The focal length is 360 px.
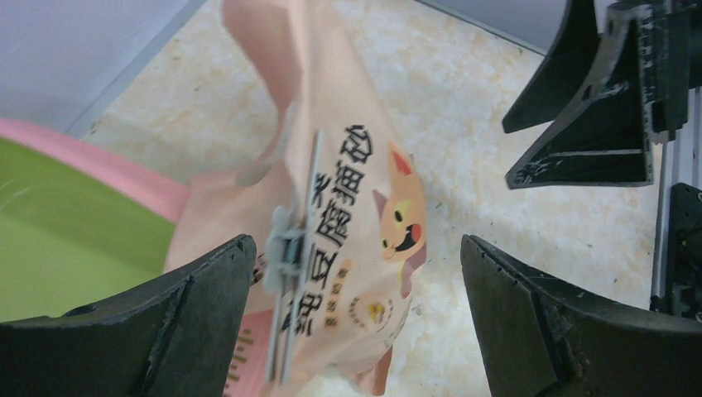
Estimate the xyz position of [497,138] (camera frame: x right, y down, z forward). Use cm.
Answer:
(19.5, -8.4, 49.5)

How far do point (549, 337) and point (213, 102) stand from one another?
0.463 metres

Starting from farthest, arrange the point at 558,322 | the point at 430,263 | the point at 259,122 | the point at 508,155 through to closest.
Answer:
the point at 508,155
the point at 259,122
the point at 430,263
the point at 558,322

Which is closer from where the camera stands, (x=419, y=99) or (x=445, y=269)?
(x=445, y=269)

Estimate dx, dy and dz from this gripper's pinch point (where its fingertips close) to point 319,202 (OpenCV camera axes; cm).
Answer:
(-2.5, -1.7, 8.7)

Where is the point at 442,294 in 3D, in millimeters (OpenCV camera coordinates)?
(96, 107, 403)

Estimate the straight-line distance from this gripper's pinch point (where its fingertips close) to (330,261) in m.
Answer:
0.104

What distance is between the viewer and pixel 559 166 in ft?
0.747

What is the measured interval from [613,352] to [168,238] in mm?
405

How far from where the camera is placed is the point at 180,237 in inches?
9.16

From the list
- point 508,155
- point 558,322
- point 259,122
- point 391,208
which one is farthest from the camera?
point 508,155

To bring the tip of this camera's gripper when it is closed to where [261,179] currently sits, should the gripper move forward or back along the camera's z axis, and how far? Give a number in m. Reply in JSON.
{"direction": "forward", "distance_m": 0.085}

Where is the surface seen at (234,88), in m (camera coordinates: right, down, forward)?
(-0.160, -0.144, 0.465)

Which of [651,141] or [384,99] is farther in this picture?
[384,99]

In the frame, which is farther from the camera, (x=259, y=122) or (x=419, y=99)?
(x=419, y=99)

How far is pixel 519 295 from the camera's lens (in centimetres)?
9.5

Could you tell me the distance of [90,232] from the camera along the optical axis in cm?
37.2

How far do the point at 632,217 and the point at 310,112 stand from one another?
1.592 ft

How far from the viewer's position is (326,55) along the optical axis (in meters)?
0.244

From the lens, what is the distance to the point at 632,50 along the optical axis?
17.1 centimetres

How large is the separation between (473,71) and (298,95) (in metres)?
0.412

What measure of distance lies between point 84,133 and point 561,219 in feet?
1.958

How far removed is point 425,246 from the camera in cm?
31.7

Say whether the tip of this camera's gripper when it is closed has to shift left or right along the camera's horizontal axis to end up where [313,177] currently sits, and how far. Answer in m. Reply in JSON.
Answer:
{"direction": "left", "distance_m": 0.025}

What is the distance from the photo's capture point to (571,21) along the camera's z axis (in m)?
0.251

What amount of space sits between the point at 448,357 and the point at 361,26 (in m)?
0.466

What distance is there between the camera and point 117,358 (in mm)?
66
